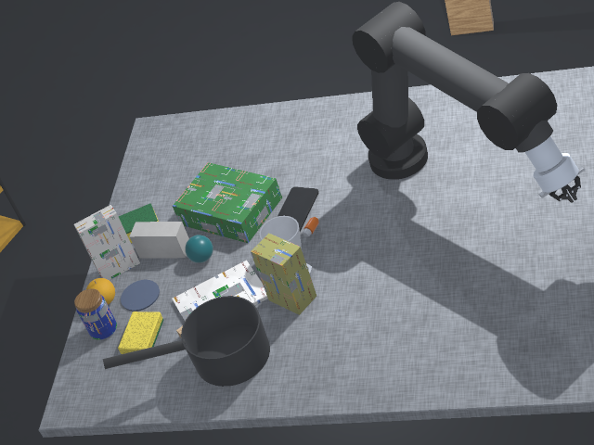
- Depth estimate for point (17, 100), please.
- 15.2 feet from the camera.
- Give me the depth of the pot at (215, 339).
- Roughly 8.7 feet.
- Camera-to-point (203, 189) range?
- I'd say 9.6 feet.
